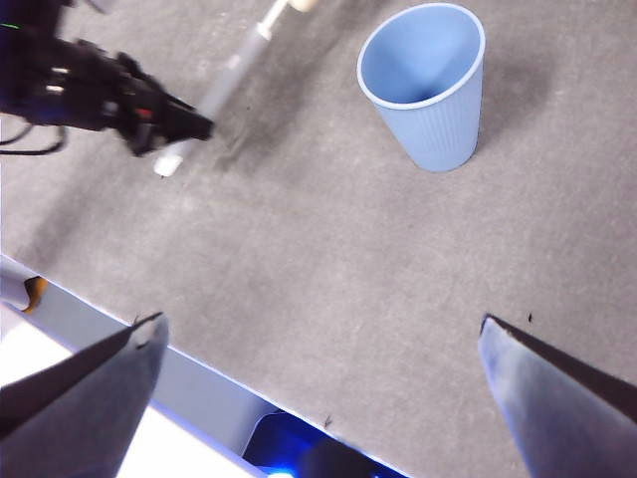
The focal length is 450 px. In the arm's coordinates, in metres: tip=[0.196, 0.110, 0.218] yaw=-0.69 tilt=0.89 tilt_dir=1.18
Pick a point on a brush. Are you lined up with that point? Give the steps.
Brush: pixel (224, 86)
Where the gripper would land, going straight down: (426, 405)
Offset right in the picture ≈ -0.195 m
Offset up in the picture ≈ 0.345 m
Picture right, in the arm's axes = (cos(yaw), sin(yaw)) = (cos(-0.69), sin(-0.69)) = (0.771, -0.637)
Picture up, in the arm's axes = (-sin(yaw), cos(yaw)) = (0.637, 0.771)
Move = offset right × picture right + offset up × picture up = -0.195 × (0.771, -0.637) + 0.345 × (0.637, 0.771) = (0.069, 0.390) m
New position = tip + move = (0.196, 0.110) + (0.069, 0.390) = (0.265, 0.500) m
Length of the move = √(0.069² + 0.390²) = 0.396 m
Lined up (within 0.02 m)? 0.396 ≥ 0.02, so no
